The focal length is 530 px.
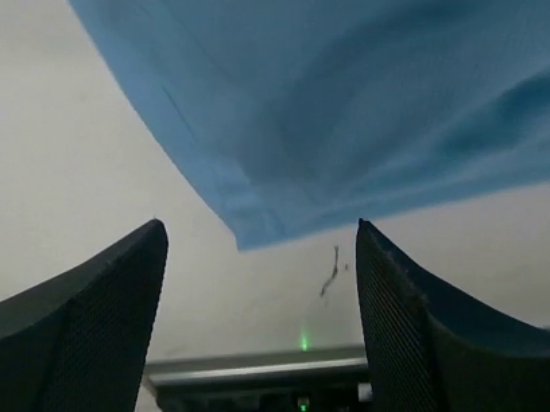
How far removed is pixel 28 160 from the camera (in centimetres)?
22.2

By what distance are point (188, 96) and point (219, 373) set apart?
207mm

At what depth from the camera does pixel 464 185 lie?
21.9cm

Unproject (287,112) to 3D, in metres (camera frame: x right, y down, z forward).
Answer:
(0.005, -0.035, 0.196)

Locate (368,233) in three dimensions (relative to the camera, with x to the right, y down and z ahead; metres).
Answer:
(0.023, 0.007, 0.133)

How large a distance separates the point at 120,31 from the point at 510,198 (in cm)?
16.9

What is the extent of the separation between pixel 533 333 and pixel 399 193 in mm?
151

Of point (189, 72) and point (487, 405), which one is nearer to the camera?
point (487, 405)

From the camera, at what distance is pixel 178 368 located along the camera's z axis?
0.345 metres

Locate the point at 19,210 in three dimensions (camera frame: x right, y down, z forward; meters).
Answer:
(-0.118, 0.002, 0.245)

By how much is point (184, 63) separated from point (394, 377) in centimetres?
13.1

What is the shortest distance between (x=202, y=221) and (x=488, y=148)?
0.414 ft

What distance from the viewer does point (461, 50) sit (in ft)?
0.567

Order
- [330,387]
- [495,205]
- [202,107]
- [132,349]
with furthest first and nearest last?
[330,387] → [495,205] → [202,107] → [132,349]

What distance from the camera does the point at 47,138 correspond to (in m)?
0.212

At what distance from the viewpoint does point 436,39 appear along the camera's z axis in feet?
0.561

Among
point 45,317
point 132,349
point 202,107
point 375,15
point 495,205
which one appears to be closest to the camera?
point 45,317

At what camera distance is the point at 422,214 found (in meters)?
0.233

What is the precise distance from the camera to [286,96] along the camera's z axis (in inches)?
7.51

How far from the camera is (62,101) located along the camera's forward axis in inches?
7.84

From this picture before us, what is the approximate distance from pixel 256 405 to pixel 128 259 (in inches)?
10.78

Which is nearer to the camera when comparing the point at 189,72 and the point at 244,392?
the point at 189,72

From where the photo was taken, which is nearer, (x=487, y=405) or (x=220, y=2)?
(x=487, y=405)
